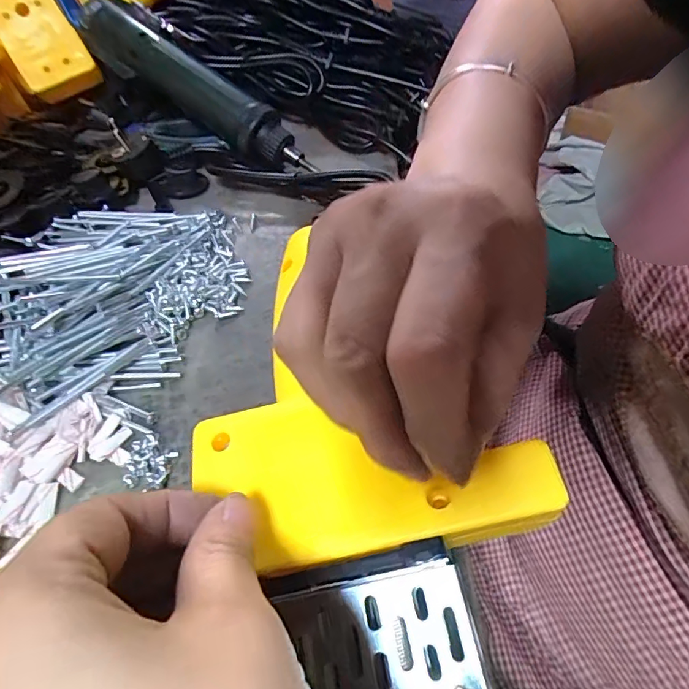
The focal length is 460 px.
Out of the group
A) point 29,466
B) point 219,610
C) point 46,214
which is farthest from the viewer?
point 46,214

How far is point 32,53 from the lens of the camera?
0.400 metres

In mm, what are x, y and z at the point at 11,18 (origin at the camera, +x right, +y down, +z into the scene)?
(-279, -274, 387)

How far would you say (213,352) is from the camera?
0.268 metres

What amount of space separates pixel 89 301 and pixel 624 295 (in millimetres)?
292

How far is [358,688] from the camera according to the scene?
0.478 ft

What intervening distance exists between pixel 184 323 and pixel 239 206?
0.399 ft

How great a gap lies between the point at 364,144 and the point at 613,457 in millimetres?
300

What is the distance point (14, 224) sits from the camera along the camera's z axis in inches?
12.46

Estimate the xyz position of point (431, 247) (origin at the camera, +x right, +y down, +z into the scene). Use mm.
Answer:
(22, -24, 114)

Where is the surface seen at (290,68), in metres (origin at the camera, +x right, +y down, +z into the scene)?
(-0.048, -0.245, 0.406)

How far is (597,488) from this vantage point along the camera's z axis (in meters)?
0.279

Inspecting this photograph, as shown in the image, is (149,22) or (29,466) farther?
(149,22)

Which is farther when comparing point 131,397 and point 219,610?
point 131,397

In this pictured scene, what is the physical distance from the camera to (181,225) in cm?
32.3

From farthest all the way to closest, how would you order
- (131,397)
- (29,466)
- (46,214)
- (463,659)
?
(46,214)
(131,397)
(29,466)
(463,659)

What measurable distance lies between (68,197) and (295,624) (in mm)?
341

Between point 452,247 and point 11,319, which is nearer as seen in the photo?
point 452,247

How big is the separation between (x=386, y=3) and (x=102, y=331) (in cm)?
63.4

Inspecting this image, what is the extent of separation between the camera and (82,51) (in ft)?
1.312

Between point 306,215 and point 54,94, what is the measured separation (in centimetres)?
29.8

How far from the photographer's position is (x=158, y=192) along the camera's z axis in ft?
1.202

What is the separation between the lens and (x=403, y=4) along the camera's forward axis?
93.5 centimetres
